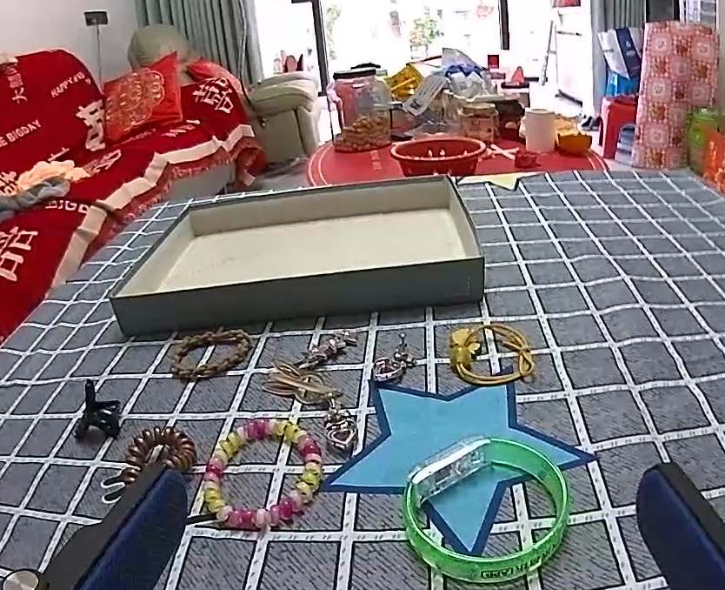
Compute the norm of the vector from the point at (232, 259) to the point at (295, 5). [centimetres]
459.0 cm
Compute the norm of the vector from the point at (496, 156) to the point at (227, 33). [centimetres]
275.1 cm
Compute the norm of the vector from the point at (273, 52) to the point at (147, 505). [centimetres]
424.7 cm
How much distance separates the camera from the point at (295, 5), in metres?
4.284 m
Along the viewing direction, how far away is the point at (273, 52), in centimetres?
382.1 cm
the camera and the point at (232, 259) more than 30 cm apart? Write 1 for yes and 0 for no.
1
